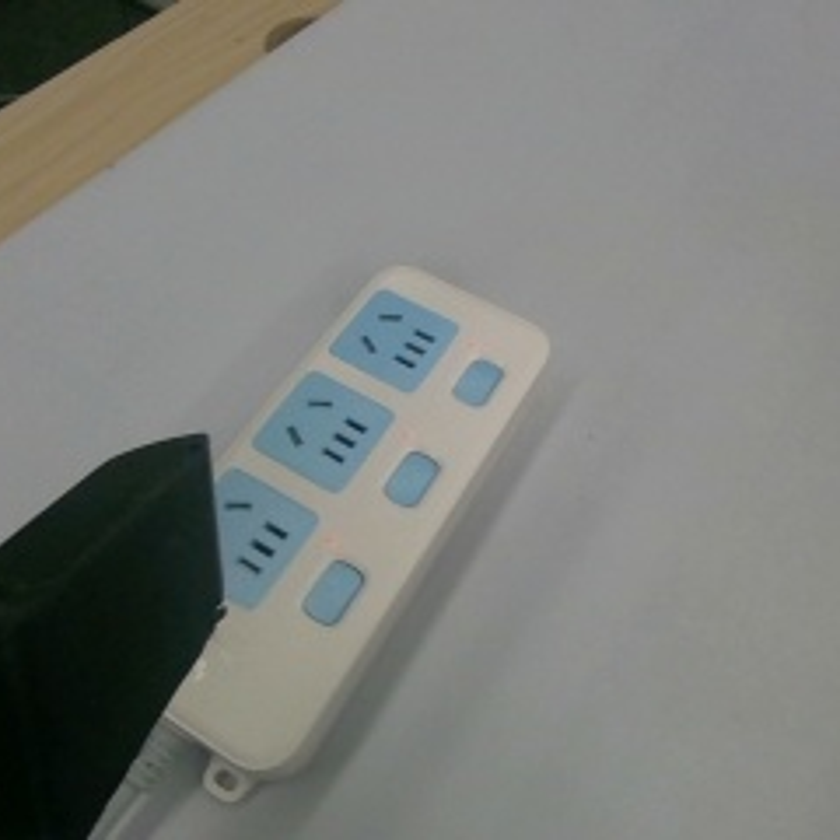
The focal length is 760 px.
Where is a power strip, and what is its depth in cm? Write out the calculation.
Position in the image: (351, 467)
Opposite edges: (192, 733), (456, 292)
Apparent span = sqrt((456 - 192)**2 + (733 - 292)**2) = 514 px
Real span ~ 16.3 cm
Distance from the camera = focal length * real span / apparent span = 760 * 16.3 / 514 = 24.1 cm
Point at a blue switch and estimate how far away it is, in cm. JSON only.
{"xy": [337, 586], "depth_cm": 21.6}
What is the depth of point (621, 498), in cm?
26.8
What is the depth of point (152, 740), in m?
0.199
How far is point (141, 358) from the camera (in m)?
0.287
